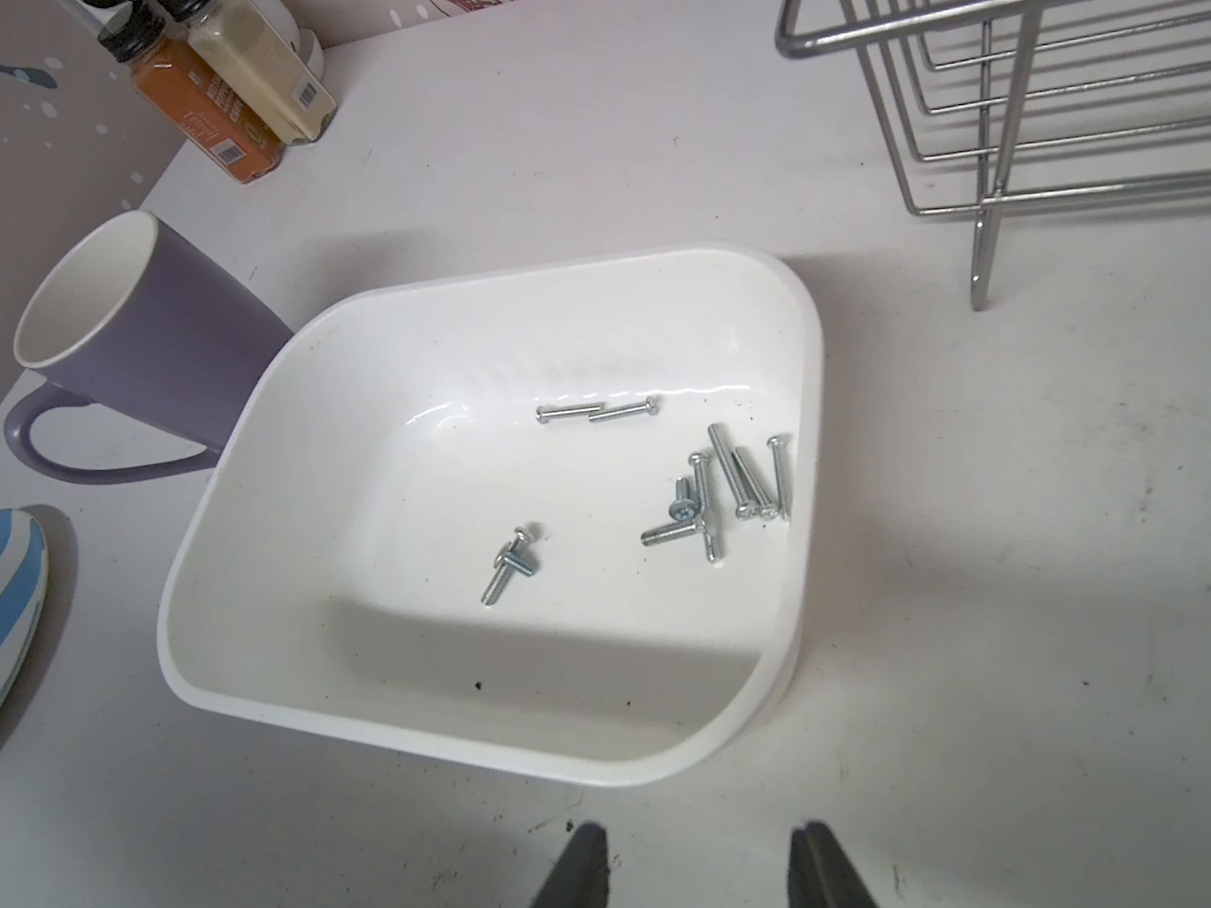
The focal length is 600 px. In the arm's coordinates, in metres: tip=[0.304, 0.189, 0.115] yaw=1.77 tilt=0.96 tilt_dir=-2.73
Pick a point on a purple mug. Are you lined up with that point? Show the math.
Purple mug: pixel (146, 334)
Spot straight below the gripper: (796, 842)
Error right in the image ≈ -0.252 m
Error up in the image ≈ 0.178 m
Image right, in the arm's axes = (cos(yaw), sin(yaw)) = (cos(1.77), sin(1.77)) = (-0.198, 0.980)
Image up, in the arm's axes = (-sin(yaw), cos(yaw)) = (-0.980, -0.198)
Move = error right * image right + error up * image up = -0.252 * (-0.198, 0.980) + 0.178 * (-0.980, -0.198) = (-0.125, -0.282) m
New position = tip + move = (0.304, 0.189) + (-0.125, -0.282) = (0.179, -0.093) m
Distance to move = sqrt((-0.125)^2 + (-0.282)^2) = 0.308 m
Lined up (within 0.02 m)? 0.308 >= 0.02, so no
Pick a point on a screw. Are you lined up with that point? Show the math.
Screw: pixel (582, 408)
Spot straight below the gripper: (796, 842)
Error right in the image ≈ -0.086 m
Error up in the image ≈ 0.165 m
Image right, in the arm's axes = (cos(yaw), sin(yaw)) = (cos(1.77), sin(1.77)) = (-0.198, 0.980)
Image up, in the arm's axes = (-sin(yaw), cos(yaw)) = (-0.980, -0.198)
Move = error right * image right + error up * image up = -0.086 * (-0.198, 0.980) + 0.165 * (-0.980, -0.198) = (-0.145, -0.117) m
New position = tip + move = (0.304, 0.189) + (-0.145, -0.117) = (0.159, 0.072) m
Distance to move = sqrt((-0.145)^2 + (-0.117)^2) = 0.186 m
Lined up (within 0.02 m)? 0.186 >= 0.02, so no
